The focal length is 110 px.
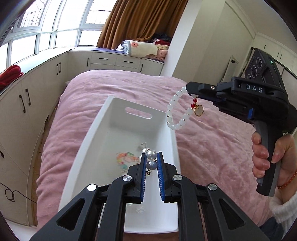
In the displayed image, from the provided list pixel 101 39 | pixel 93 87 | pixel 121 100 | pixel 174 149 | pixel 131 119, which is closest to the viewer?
pixel 174 149

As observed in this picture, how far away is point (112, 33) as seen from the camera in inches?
50.12

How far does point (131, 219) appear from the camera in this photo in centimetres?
18.0

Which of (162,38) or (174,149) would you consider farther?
(162,38)

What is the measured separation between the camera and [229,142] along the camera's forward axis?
0.466 metres

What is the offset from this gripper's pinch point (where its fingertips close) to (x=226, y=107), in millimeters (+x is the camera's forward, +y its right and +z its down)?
(28, 130, -68)

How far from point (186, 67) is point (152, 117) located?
1.417 metres

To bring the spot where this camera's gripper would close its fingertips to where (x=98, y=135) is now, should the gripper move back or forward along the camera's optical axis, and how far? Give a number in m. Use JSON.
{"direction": "forward", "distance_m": 0.096}

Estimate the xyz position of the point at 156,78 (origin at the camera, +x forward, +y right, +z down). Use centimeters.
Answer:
(75.4, 5.0, -34.9)

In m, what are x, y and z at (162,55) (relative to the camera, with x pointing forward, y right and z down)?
(1.501, 0.195, -1.117)

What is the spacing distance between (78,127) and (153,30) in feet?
6.543

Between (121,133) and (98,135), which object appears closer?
(98,135)

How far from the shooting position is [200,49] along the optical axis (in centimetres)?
119.9

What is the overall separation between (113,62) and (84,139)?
1.535 metres

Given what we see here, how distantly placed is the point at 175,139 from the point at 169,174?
0.175m

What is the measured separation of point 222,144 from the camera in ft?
1.519

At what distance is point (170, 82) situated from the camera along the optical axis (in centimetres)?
76.5

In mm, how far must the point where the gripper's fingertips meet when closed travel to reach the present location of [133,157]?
175

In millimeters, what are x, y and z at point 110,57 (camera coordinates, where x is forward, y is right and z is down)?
(1272, -530, -959)

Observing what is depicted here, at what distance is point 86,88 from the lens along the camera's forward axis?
1.452 feet

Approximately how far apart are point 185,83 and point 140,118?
63.8cm

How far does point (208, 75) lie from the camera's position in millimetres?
1675

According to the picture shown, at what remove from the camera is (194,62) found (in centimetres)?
133.9

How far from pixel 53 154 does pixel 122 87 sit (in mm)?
435

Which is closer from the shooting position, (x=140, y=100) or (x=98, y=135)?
(x=98, y=135)

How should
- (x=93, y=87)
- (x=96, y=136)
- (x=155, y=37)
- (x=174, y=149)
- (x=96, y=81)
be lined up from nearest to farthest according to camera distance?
(x=96, y=136) < (x=174, y=149) < (x=93, y=87) < (x=96, y=81) < (x=155, y=37)

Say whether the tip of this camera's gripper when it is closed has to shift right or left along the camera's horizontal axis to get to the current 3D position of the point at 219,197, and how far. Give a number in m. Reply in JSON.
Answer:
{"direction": "right", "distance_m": 0.046}
